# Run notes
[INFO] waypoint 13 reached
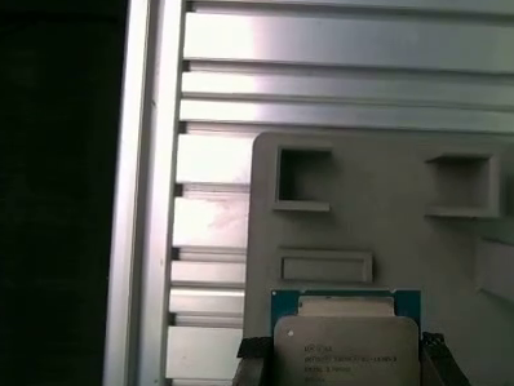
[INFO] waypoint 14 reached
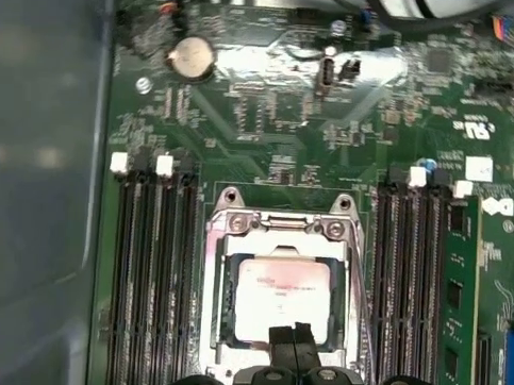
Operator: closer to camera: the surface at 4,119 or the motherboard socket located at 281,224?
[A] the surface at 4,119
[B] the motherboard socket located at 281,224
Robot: A
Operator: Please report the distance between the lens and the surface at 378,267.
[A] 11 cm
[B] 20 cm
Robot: B
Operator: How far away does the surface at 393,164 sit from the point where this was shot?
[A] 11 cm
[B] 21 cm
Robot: B
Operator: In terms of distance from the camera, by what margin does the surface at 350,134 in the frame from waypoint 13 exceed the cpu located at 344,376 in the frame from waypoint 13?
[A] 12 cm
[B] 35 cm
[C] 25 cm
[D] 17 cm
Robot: D
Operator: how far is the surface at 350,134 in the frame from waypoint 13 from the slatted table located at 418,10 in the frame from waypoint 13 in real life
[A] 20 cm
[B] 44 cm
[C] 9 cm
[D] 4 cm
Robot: C
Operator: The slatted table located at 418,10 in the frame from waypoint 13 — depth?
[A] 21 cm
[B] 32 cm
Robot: B
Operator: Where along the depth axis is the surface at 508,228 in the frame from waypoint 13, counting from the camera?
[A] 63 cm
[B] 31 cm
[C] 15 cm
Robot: B
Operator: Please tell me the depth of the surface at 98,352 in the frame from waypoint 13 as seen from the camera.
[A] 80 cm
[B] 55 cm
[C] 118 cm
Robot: C
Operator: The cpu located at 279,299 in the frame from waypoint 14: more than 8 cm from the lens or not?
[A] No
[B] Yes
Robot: B
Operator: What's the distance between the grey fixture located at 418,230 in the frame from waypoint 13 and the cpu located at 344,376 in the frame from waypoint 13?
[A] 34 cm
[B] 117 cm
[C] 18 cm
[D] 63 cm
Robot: C
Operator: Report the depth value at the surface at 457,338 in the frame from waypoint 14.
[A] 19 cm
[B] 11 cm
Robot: A
